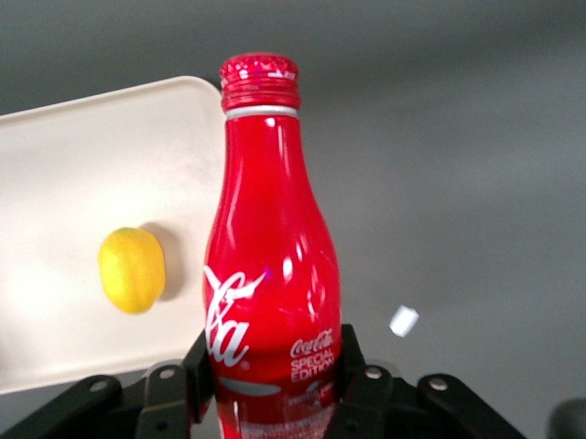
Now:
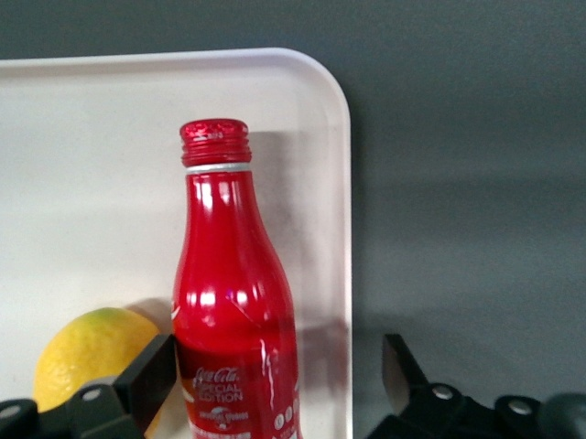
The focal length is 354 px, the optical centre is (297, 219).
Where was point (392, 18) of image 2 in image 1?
[244, 45]
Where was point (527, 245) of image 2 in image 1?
[343, 158]
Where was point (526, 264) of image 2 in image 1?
[345, 169]
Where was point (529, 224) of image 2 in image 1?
[342, 147]
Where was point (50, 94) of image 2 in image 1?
[65, 119]
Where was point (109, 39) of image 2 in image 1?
[91, 83]
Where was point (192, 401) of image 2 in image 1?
moved
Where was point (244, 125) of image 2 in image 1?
moved
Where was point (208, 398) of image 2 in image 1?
moved
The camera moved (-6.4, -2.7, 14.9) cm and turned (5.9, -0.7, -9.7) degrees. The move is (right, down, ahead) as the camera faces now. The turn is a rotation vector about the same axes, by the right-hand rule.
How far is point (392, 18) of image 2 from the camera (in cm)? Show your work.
Match in image 1: (244, 45)
Lens distortion: small
Without the rotation = (244, 45) rotated by (-5.9, 0.7, 9.7) degrees = (276, 83)
Shift in x = 276 - 392 = -116 px
Pixels from centre = 276 - 297 = -21 px
Depth = (focal length × move right - pixels from centre × move ahead) / shift = (354 × (-6.4) - (-21) × 14.9) / (-116) = (-2265.6 - (-312.9)) / (-116) = -1952.7 / (-116) = 16.8 cm
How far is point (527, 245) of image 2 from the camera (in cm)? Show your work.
Match in image 1: (343, 158)
Lens distortion: small
Without the rotation = (343, 158) rotated by (-5.9, 0.7, 9.7) degrees = (353, 204)
Shift in x = 353 - 527 = -174 px
Pixels from centre = 353 - 297 = 56 px
Depth = (focal length × move right - pixels from centre × move ahead) / shift = (354 × (-6.4) - 56 × 14.9) / (-174) = (-2265.6 - 834.4) / (-174) = -3100 / (-174) = 17.8 cm
